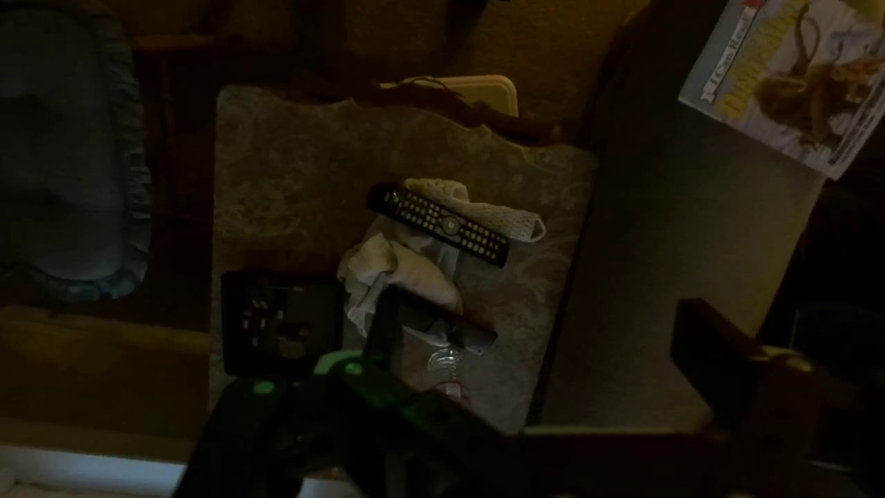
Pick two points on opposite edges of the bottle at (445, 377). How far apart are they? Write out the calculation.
Physical size ≈ 5.9 cm
Opposite edges: (424, 381), (460, 376)
Apparent size = √((460 - 424)² + (381 - 376)²) = 36 px
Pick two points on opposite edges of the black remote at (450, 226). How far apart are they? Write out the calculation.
Physical size ≈ 21.6 cm
Opposite edges: (371, 191), (507, 252)
Apparent size = √((507 - 371)² + (252 - 191)²) = 149 px
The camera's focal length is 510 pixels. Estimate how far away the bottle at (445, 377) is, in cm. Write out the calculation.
Depth = focal length · physical size / apparent size = 510 · 5.9 / 36 = 83.6 cm
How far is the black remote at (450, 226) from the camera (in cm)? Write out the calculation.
Depth = focal length · physical size / apparent size = 510 · 21.6 / 149 = 73.9 cm
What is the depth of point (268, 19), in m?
1.160
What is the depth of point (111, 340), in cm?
138.1
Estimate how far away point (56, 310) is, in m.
1.401
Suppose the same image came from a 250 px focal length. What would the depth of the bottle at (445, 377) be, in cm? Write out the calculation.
Depth = focal length · physical size / apparent size = 250 · 5.9 / 36 = 41.0 cm
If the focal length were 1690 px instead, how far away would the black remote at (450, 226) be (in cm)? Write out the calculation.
Depth = focal length · physical size / apparent size = 1690 · 21.6 / 149 = 245.0 cm
